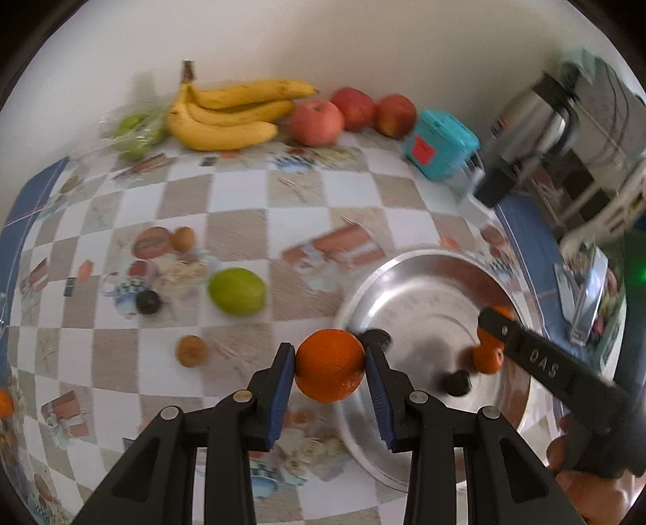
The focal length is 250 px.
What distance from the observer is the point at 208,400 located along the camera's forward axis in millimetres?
173

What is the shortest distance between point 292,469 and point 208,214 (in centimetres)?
26.0

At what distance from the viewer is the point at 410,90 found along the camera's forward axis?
0.346 m

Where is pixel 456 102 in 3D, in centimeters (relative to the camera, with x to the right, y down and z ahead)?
(27.2, -38.1, 36.2)

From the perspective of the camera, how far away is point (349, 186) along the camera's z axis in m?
0.284

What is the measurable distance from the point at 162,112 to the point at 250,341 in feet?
1.146

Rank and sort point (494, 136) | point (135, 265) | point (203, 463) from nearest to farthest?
point (203, 463), point (135, 265), point (494, 136)

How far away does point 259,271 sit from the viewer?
0.740 ft

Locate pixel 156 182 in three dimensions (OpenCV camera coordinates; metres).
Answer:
(-0.221, -0.132, 0.245)

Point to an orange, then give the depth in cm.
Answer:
(328, 365), 11.3 cm

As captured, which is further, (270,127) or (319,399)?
(270,127)

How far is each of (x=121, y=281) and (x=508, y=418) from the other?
43.6cm

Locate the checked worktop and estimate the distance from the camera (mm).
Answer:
[363, 194], 283 mm

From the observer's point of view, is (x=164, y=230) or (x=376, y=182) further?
(x=376, y=182)

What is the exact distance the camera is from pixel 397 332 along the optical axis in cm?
22.3

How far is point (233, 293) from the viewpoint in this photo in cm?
18.0

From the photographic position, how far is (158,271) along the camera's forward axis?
8.15 inches

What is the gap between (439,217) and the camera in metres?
0.294

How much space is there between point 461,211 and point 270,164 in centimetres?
26.8
